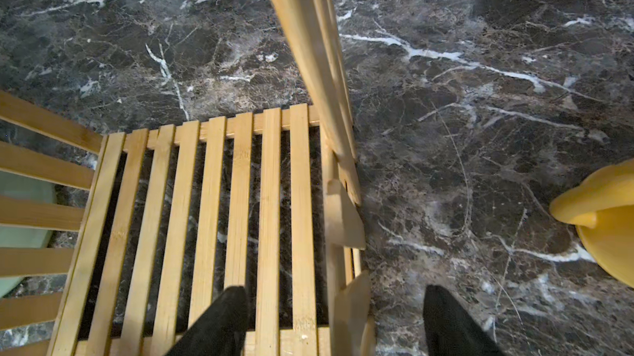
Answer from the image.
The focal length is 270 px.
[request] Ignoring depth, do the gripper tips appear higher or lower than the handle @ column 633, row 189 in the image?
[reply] Lower.
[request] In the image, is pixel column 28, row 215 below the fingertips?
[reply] No.
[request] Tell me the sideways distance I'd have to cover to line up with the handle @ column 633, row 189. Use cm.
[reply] 16.0 cm to the right.
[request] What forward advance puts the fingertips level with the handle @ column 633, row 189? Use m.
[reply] 0.055 m.
